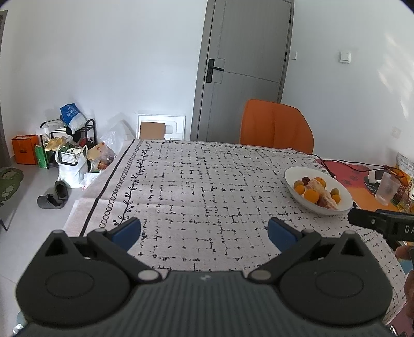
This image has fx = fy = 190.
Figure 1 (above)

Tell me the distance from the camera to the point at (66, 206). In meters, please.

Close to 1.27 metres.

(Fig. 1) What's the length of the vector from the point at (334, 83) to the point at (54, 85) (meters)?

Somewhere around 2.58 metres.

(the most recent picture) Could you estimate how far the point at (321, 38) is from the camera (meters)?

Somewhere near 1.06 metres.

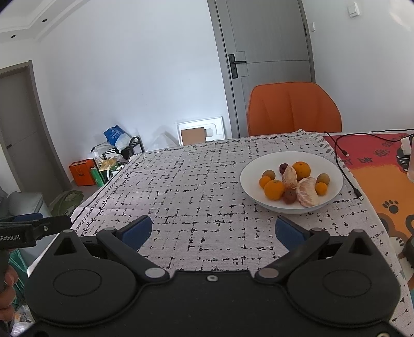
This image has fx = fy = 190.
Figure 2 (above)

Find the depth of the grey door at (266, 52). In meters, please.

The camera is 1.48 metres from the grey door at (266, 52).

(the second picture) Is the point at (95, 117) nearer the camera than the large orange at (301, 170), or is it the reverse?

The large orange at (301, 170), by the look of it.

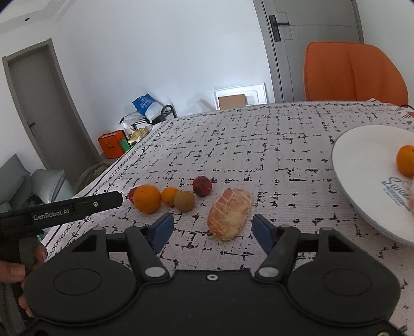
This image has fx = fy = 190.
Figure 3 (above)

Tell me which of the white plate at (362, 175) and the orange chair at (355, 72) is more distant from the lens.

I think the orange chair.

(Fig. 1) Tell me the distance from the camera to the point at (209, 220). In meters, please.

Approximately 0.35 metres.

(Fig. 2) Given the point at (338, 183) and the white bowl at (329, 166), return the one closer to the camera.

The point at (338, 183) is closer to the camera.

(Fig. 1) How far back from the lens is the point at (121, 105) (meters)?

The depth is 1.69 metres.

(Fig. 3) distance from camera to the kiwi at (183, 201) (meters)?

About 0.22 metres.

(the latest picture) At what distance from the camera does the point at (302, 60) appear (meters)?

It's 1.27 metres away.

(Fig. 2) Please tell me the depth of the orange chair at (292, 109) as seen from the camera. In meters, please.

0.85 metres.

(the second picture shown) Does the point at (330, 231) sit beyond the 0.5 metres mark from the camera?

No.

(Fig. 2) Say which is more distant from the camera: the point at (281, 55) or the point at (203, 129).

The point at (203, 129) is the farther one.

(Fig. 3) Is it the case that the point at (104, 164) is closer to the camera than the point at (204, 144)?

No.

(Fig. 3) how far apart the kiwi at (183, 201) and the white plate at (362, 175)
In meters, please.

Estimated: 0.22 metres.

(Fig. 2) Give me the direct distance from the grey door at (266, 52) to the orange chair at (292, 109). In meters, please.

Around 1.02 metres.

